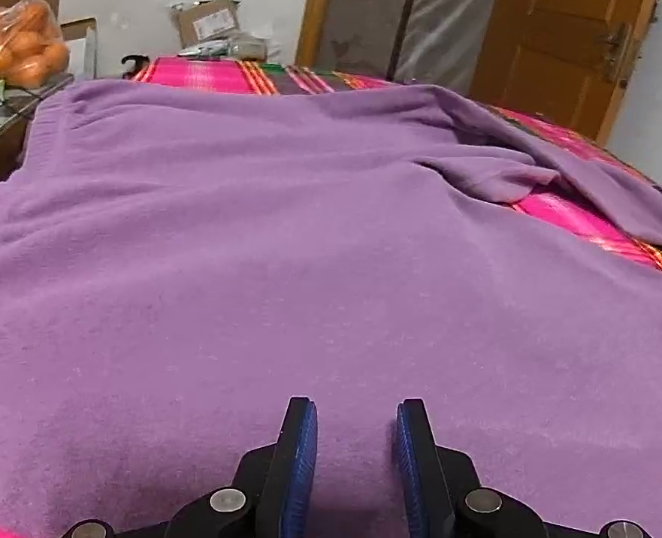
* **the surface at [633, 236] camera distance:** 33cm.
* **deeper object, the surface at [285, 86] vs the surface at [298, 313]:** The surface at [285, 86].
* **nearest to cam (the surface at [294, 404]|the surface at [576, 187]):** The surface at [294, 404].
